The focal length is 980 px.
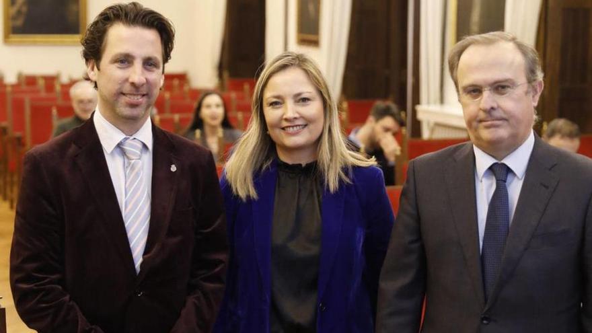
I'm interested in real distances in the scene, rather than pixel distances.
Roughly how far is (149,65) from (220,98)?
5.29 meters

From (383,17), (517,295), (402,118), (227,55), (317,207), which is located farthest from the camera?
(227,55)

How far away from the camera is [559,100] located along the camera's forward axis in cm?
861

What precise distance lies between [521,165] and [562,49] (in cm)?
654

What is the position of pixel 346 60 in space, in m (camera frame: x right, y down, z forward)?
(0.63, -1.31, 12.17)

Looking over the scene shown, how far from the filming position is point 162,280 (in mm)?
2490

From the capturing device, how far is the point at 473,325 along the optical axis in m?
2.32

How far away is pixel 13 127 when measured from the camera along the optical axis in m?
10.7

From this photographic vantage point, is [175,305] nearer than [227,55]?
Yes

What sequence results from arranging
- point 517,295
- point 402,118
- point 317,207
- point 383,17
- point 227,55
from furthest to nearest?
point 227,55 → point 383,17 → point 402,118 → point 317,207 → point 517,295

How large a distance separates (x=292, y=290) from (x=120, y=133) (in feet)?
2.09

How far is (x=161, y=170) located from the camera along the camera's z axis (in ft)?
8.28

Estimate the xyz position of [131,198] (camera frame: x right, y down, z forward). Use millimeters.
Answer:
(-416, 82, 2484)

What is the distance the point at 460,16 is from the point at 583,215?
7.72m

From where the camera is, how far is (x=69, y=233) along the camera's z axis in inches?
96.0

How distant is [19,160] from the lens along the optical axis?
31.3 ft

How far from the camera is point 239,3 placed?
643 inches

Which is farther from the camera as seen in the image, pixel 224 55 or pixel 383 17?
pixel 224 55

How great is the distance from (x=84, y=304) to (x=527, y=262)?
1090 millimetres

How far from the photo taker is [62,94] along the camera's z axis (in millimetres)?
12672

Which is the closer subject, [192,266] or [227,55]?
[192,266]

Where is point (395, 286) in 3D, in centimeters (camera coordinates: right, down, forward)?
(25, 30, 243)

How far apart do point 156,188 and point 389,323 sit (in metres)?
0.68
